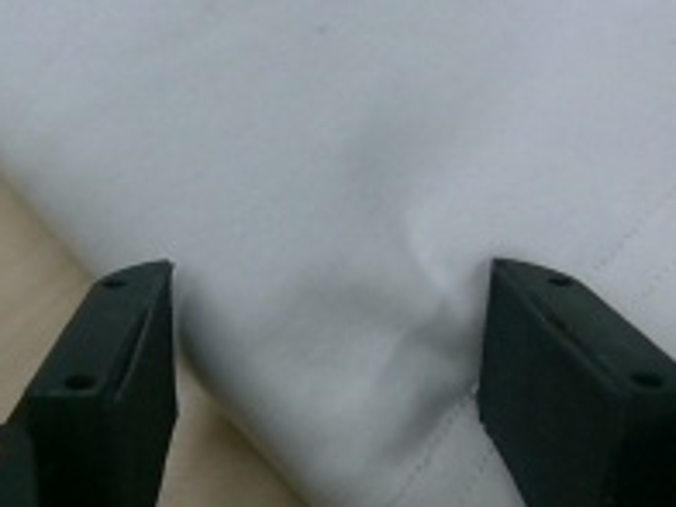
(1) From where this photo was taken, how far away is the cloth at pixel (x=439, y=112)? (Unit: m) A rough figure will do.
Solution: Approximately 0.12 m
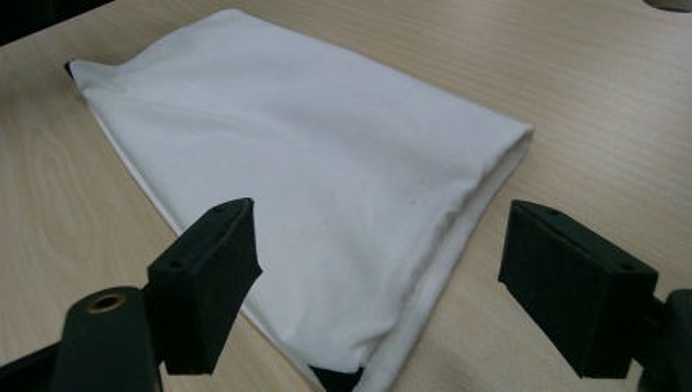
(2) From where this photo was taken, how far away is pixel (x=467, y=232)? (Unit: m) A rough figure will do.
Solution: Approximately 0.18 m
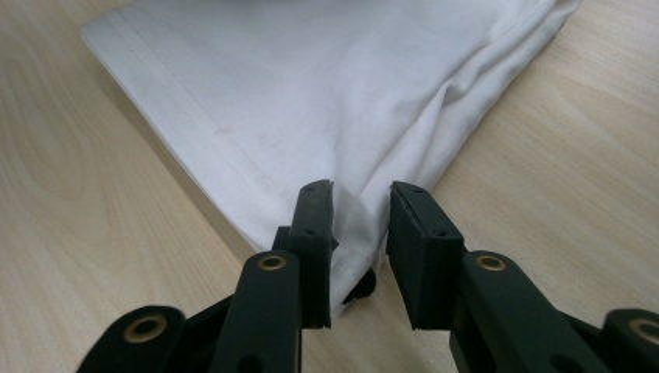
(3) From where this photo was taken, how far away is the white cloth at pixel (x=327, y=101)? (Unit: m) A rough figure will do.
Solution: Approximately 0.14 m
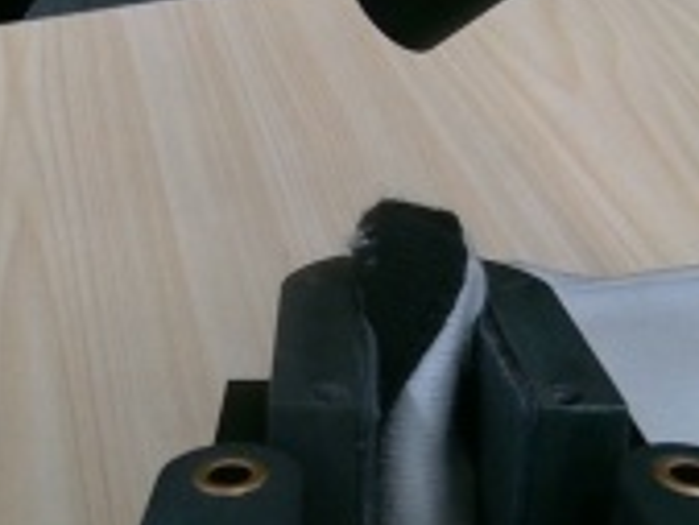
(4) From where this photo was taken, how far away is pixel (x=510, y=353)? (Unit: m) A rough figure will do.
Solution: Approximately 0.09 m
